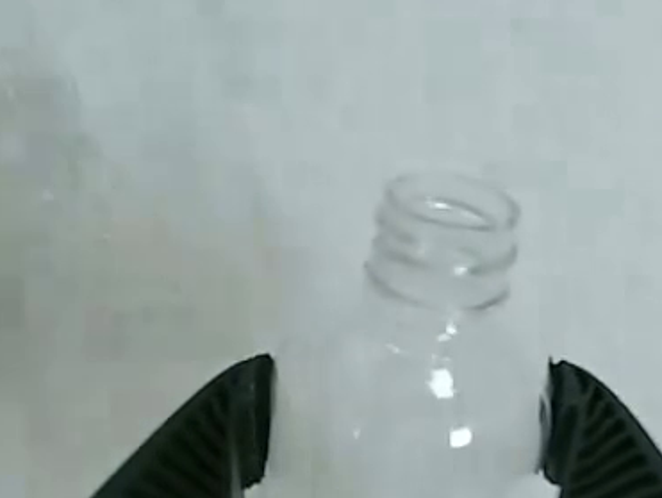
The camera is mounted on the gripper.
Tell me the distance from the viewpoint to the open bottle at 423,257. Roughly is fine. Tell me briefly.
It's about 0.18 meters away.
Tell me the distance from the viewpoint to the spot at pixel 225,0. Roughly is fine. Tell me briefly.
It's about 0.18 meters away.
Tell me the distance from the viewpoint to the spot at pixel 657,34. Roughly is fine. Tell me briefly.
It's about 0.18 meters away.
